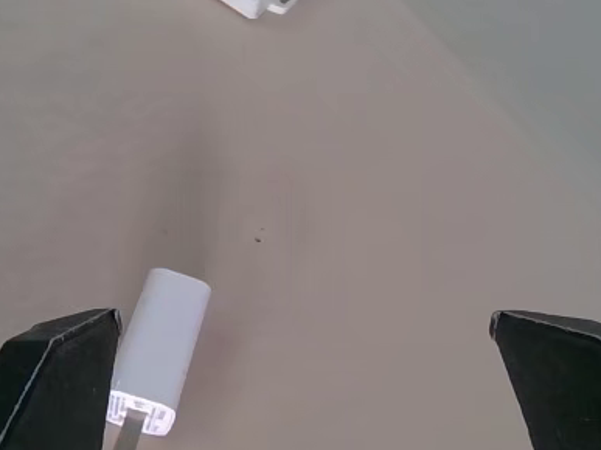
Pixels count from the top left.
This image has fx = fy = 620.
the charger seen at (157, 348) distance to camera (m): 0.203
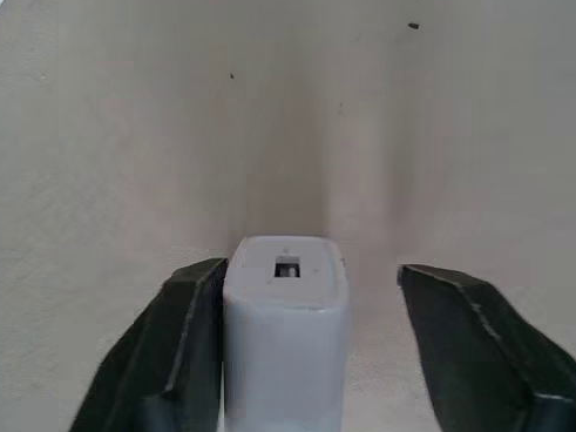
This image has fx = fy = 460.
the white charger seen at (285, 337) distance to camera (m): 0.082
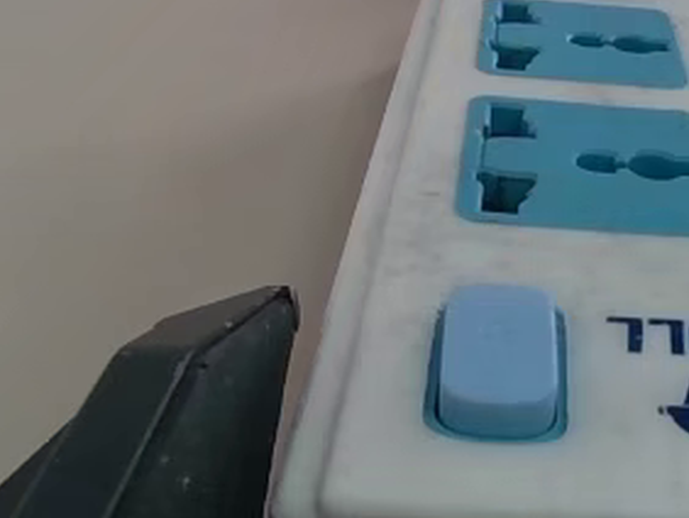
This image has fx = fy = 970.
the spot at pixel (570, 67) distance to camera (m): 0.151
